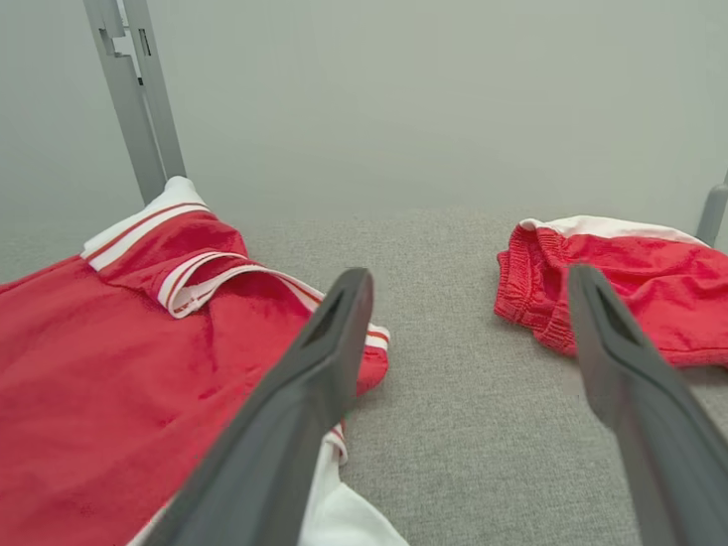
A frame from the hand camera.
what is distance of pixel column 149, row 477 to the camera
21.9 cm.
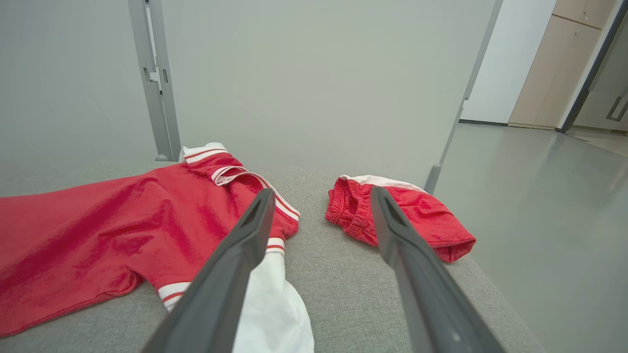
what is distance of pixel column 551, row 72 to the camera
268.1 cm.
